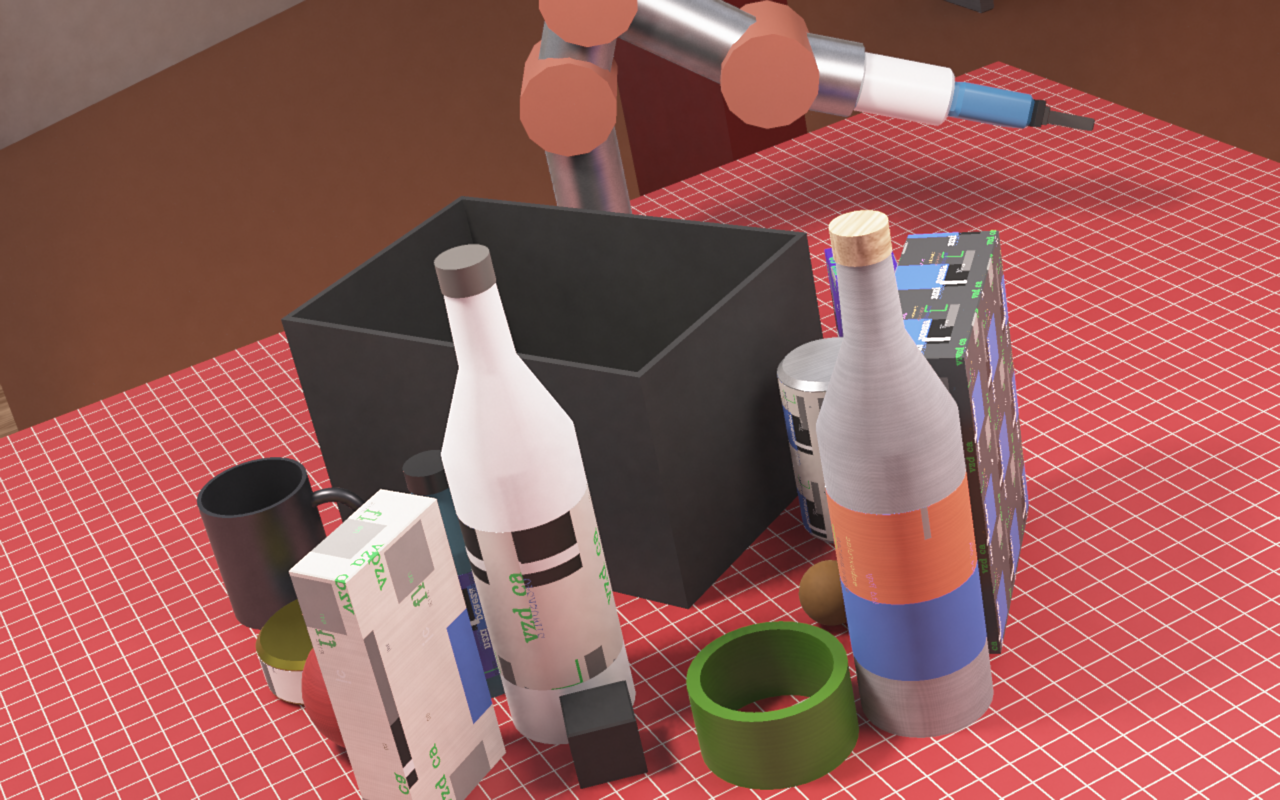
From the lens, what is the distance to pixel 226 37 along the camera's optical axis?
518.7cm

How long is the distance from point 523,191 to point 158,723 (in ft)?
8.852

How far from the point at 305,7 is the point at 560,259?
4.032 meters

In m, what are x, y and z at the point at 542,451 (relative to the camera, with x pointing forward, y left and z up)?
(1.099, 0.053, -0.028)

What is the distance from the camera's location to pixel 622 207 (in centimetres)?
160.7

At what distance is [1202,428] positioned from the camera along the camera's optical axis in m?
1.354

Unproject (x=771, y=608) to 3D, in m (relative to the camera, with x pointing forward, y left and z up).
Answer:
(1.264, -0.083, -0.131)

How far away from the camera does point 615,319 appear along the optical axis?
1.470 meters

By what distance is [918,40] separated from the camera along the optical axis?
4.232 m

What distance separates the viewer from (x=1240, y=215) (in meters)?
1.619

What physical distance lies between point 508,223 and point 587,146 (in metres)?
0.113

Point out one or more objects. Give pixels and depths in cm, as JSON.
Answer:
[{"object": "ball", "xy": [823, 594], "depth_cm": 121.3}]

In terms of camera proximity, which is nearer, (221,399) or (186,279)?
(221,399)

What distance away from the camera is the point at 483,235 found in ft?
4.936

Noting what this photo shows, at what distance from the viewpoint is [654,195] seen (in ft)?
6.157

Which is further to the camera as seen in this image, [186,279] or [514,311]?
[186,279]

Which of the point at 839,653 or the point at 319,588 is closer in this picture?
the point at 319,588

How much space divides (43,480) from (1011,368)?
792 millimetres
